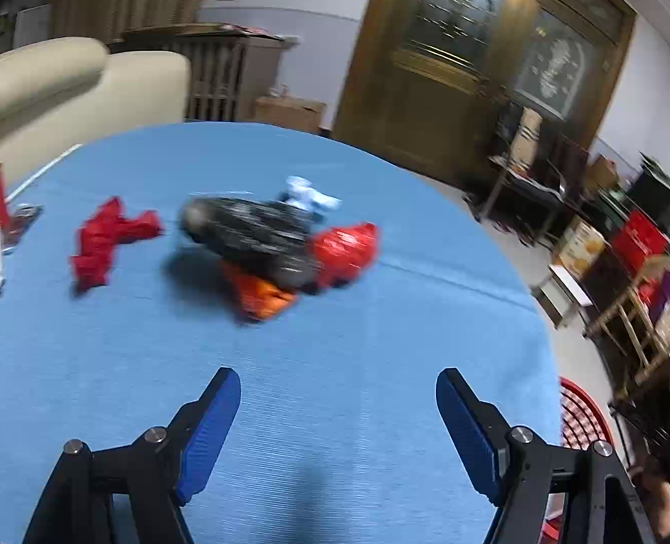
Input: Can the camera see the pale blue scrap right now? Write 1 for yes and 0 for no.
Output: 1
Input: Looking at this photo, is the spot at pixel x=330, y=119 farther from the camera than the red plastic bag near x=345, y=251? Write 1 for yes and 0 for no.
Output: 1
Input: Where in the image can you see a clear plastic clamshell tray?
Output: I don't see the clear plastic clamshell tray anywhere in the frame.
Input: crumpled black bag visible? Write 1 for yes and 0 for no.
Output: 1
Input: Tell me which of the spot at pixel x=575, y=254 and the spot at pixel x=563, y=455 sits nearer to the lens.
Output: Of the spot at pixel x=575, y=254 and the spot at pixel x=563, y=455, nearest the camera position is the spot at pixel x=563, y=455.
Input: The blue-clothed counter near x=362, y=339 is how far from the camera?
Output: In camera coordinates, the blue-clothed counter near x=362, y=339 has a depth of 0.252 meters.
